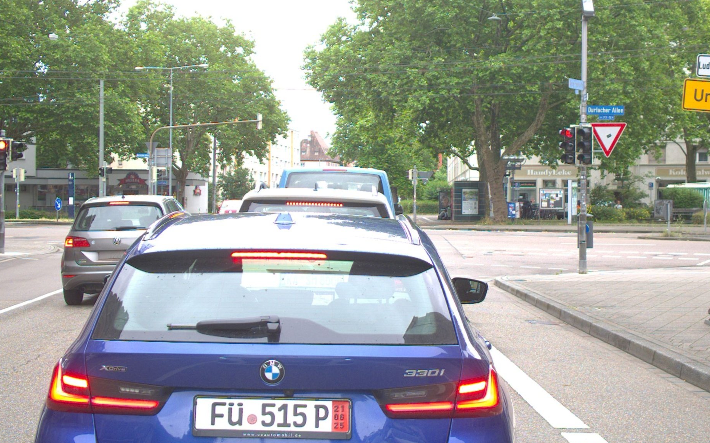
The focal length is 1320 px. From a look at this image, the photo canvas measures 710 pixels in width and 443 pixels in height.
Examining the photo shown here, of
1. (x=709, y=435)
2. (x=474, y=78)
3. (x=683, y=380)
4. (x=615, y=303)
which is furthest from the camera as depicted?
(x=474, y=78)

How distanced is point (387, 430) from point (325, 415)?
0.21 m

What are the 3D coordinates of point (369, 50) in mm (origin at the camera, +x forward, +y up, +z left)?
(74153, 9569, -781)

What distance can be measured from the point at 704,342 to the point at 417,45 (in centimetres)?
5644

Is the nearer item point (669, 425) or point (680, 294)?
point (669, 425)

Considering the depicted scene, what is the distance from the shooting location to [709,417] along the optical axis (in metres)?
9.60

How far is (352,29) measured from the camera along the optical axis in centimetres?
7588

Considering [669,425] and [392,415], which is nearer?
[392,415]

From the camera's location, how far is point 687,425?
925cm

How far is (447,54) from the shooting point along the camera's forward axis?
69772 millimetres

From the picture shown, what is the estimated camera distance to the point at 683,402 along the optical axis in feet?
34.0

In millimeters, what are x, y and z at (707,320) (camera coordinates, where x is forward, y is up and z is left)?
(15540, -1163, -4152)

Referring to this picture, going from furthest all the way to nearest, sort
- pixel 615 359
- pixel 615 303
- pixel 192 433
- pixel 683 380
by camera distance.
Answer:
pixel 615 303 → pixel 615 359 → pixel 683 380 → pixel 192 433

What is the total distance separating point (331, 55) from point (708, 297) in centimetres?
5523

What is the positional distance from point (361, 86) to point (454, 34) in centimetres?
687

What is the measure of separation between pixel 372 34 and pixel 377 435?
230ft

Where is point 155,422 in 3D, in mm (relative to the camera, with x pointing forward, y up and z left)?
(4407, -665, 666)

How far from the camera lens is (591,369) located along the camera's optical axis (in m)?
12.2

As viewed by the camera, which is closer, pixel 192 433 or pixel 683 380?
pixel 192 433

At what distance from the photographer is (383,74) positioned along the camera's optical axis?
231 feet

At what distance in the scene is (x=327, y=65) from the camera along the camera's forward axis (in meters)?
72.6

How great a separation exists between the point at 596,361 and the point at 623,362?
0.26m

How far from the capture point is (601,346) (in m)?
14.4
